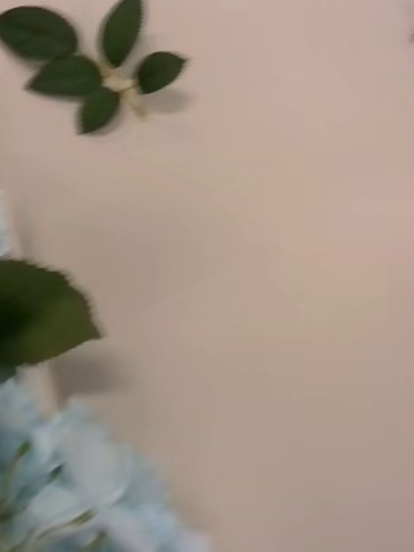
<question>What distance separates the blooms at (61, 472) from the camera, in centimeters?</question>
<answer>27.1 centimeters.</answer>
<question>How much deeper does the point at (201, 327) sit in the image than the point at (13, 355), in centimeters?</question>
<answer>8.8 centimeters.</answer>
<question>What's the camera depth reading for the point at (76, 89), in centimeters?</question>
<answer>39.9 centimeters.</answer>
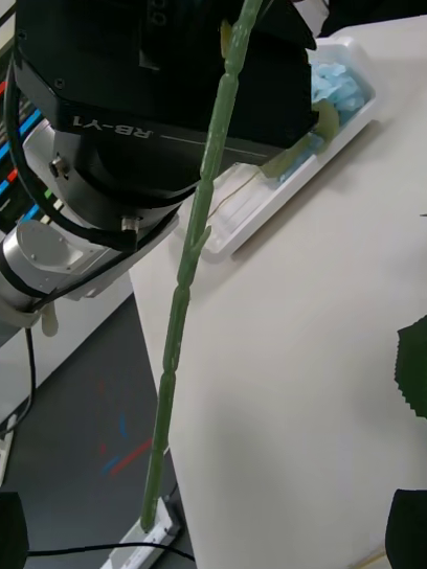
<question>What distance separates the point at (173, 197) from the camera, in centimeters?</question>
<answer>22.4 centimeters.</answer>
<question>What's the camera depth reading for the point at (253, 450), in centimeters?</question>
<answer>42.2 centimeters.</answer>
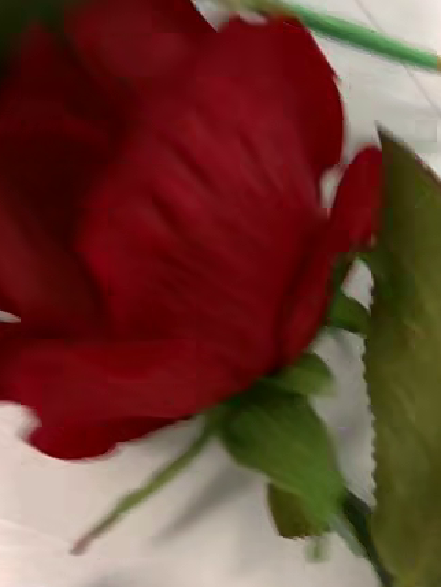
<question>What distance separates the point at (401, 111) from the camera, in centimeters?</question>
<answer>14.1 centimeters.</answer>
<question>What's the camera depth reading for the point at (114, 491), in centimeters?</question>
<answer>12.1 centimeters.</answer>
